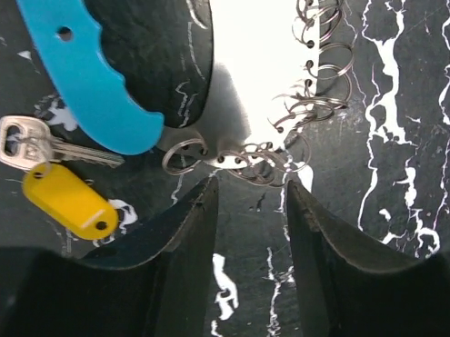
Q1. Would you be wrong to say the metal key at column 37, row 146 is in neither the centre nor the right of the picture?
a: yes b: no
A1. b

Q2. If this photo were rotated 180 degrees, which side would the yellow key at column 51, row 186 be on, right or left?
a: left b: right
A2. b

